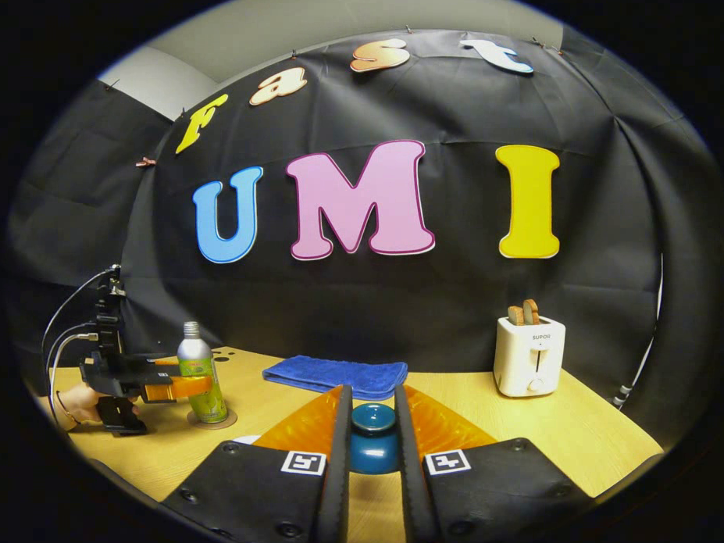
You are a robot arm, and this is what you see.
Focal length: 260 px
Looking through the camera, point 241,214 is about 72.5 centimetres away.
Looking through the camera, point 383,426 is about 9.4 centimetres away.
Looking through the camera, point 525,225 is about 45.9 centimetres away.
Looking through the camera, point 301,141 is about 65.5 centimetres away.
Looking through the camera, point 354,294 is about 63.2 centimetres away.
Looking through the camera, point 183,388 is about 26.5 centimetres away.
